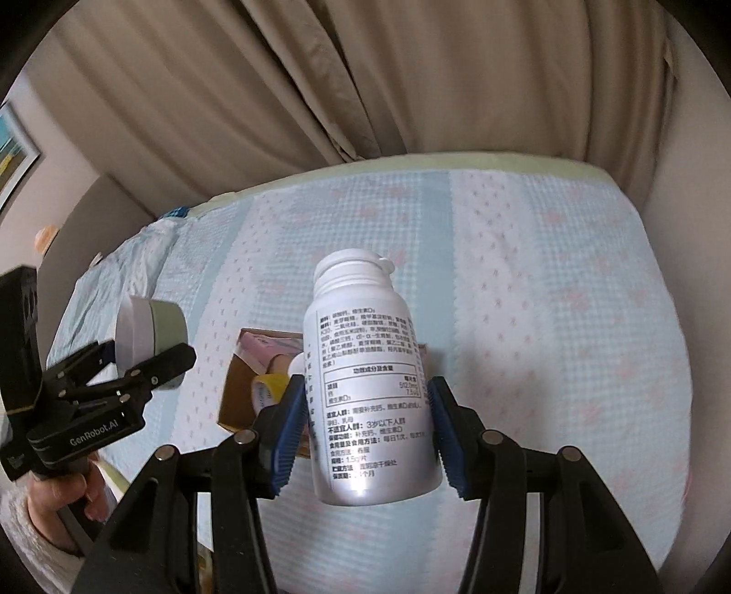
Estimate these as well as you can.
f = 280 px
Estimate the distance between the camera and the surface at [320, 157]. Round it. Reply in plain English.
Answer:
The camera is 77 centimetres from the surface at [320, 157].
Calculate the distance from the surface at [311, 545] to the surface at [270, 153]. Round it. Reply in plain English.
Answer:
Roughly 100 centimetres.
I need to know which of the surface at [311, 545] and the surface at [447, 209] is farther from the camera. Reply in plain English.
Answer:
The surface at [447, 209], by depth.
